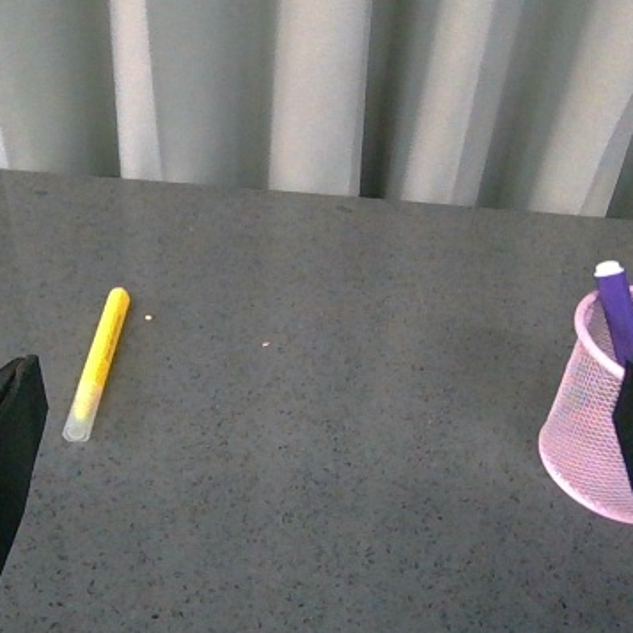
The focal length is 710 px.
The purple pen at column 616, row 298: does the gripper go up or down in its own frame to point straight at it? Down.
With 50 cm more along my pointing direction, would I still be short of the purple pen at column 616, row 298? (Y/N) N.
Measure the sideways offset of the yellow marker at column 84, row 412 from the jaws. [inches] 4.4 in left.
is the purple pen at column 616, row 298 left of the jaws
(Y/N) N.
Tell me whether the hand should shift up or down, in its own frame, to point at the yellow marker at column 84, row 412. Down.
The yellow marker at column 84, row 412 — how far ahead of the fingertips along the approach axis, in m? Approx. 0.232 m.
